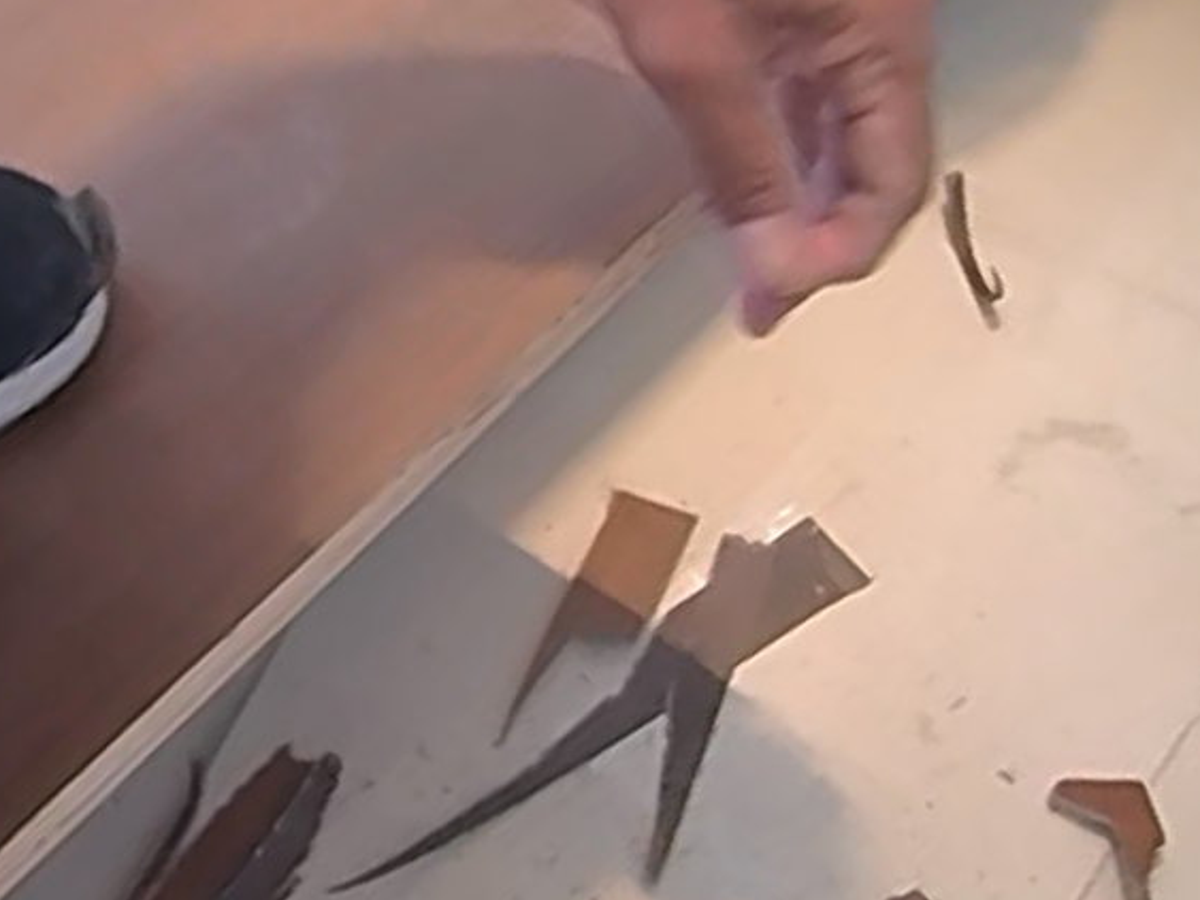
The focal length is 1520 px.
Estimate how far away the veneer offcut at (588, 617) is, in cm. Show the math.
Endpoints: (627, 490), (501, 745)
Real span ≈ 14.9 cm
Apparent span = sqrt((627 - 501)^2 + (745 - 490)^2) = 284 px
Depth = focal length * real span / apparent span = 1520 * 14.9 / 284 = 79.7 cm
